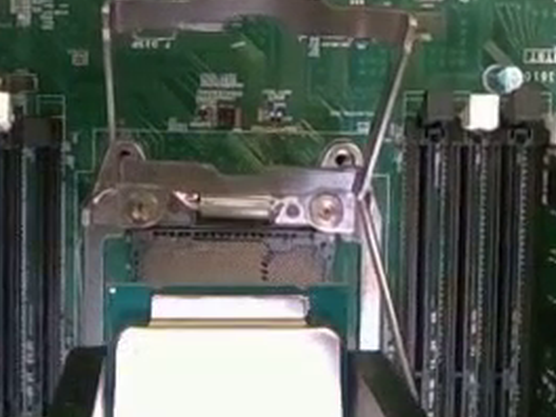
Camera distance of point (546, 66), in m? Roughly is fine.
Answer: 0.22 m
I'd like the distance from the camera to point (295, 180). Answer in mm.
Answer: 213 mm
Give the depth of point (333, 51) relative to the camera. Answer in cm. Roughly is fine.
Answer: 21 cm
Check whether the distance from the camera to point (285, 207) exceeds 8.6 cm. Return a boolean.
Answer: True
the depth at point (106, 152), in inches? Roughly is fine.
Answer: 8 in
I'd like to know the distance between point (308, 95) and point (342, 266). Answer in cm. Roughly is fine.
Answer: 4 cm
